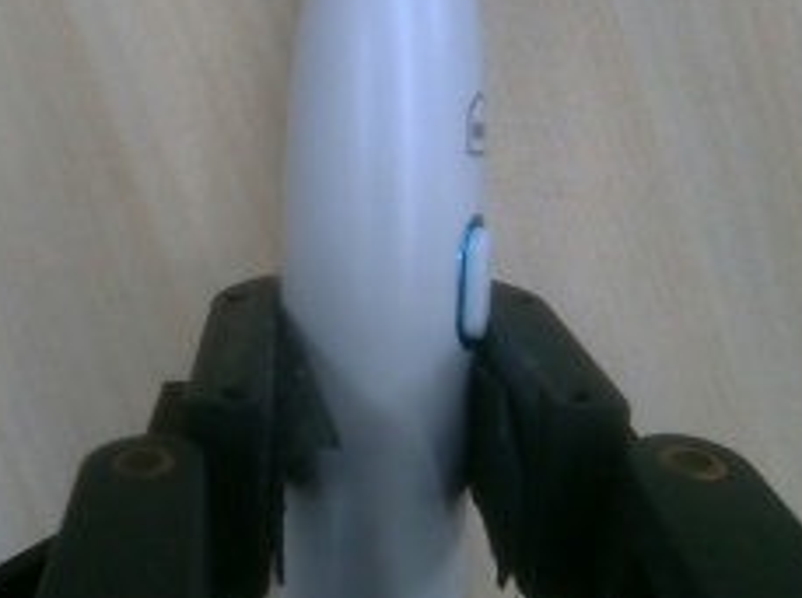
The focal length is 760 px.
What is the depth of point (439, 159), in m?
0.09
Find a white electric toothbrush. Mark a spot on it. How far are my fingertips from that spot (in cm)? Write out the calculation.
Where the fingertips would meet: pixel (360, 331), depth: about 11.2 cm
White electric toothbrush: pixel (386, 285), depth: about 8.5 cm
Ahead = object depth - fingertip depth = 8.5 - 11.2 = -2.7 cm
Right of the fingertips: about 0.1 cm
Down from the fingertips: about -0.7 cm
Straight-line distance = sqrt(ahead^2 + right^2 + down^2) = sqrt((-2.7)^2 + 0.1^2 + (-0.7)^2) = 2.8 cm
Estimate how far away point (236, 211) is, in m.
0.12
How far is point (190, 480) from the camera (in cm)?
6.6
